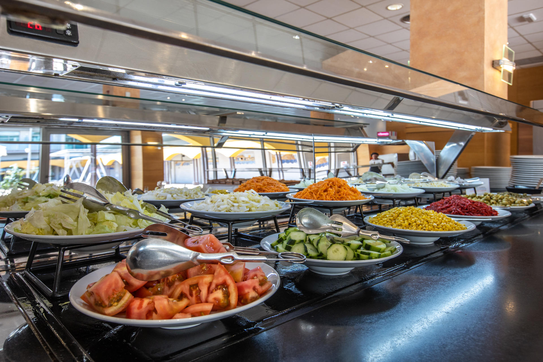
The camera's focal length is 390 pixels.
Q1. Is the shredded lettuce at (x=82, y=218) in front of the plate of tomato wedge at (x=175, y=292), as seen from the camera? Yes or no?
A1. no

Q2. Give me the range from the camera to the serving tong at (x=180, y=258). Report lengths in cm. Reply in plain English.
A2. Measured from the camera, the serving tong at (x=180, y=258) is 54.4 cm away.

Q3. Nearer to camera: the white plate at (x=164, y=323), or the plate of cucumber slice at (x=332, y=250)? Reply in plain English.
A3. Comparing how far the white plate at (x=164, y=323) and the plate of cucumber slice at (x=332, y=250) are from the camera, the nearer is the white plate.

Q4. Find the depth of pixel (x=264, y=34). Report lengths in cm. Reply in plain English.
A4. Measured from the camera, pixel (x=264, y=34) is 82.3 cm away.

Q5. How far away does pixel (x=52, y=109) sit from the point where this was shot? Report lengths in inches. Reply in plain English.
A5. Pixel (x=52, y=109) lies at roughly 42.0 in from the camera.

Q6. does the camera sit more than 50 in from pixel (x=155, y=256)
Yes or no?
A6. no

